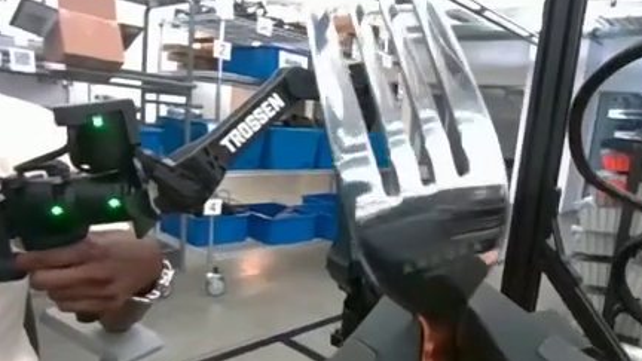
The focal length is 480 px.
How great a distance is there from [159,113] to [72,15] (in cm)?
79.7

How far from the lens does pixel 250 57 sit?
2957 mm

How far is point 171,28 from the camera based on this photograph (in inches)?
122.66

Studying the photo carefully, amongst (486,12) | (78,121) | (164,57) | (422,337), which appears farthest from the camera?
(486,12)

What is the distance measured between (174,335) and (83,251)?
2325 mm

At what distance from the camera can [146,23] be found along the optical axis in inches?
115.10

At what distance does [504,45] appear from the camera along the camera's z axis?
14.814 ft

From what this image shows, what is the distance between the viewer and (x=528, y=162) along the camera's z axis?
482 millimetres

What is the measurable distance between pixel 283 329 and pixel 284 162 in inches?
38.94

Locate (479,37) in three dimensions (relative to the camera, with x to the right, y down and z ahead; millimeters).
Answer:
(1551, -1389, 4600)

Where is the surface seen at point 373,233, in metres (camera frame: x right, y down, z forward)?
(0.009, 0.009, 0.077)

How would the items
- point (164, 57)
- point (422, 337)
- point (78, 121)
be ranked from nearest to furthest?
point (422, 337), point (78, 121), point (164, 57)

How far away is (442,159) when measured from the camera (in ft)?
0.256

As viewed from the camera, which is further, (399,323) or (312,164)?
(312,164)

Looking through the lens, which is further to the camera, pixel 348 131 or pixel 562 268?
pixel 562 268

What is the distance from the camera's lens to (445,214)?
7.6 cm

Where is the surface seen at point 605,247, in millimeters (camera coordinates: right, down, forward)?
(1369, 318, 2132)

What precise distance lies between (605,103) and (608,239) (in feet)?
8.110

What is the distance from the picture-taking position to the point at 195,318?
2779 mm

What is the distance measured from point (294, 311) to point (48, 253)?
2.620 meters

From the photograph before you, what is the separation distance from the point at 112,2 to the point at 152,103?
0.684 m

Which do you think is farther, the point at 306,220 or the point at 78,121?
the point at 306,220

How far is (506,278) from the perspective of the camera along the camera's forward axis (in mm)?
510
